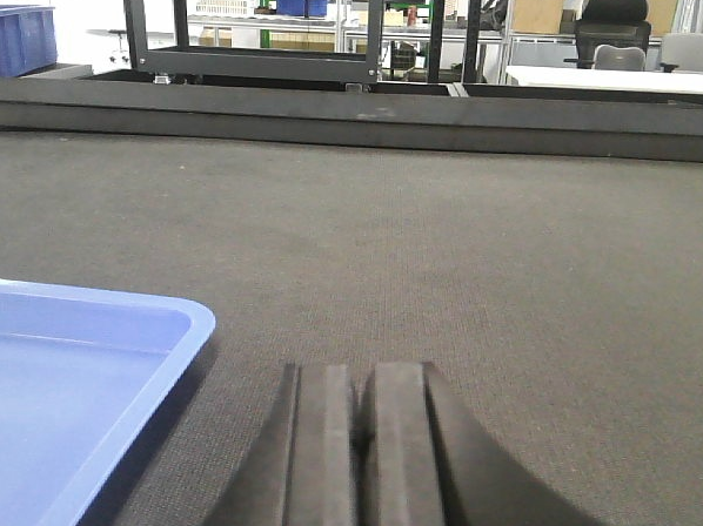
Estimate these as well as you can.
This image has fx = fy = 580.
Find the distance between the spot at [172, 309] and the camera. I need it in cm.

about 38.3cm

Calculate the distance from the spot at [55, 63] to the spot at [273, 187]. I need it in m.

about 1.151m

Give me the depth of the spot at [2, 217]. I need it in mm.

about 609mm

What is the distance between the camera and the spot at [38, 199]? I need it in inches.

about 26.2in

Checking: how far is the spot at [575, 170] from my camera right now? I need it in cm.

about 83.2cm

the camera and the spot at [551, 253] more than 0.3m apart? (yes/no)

yes

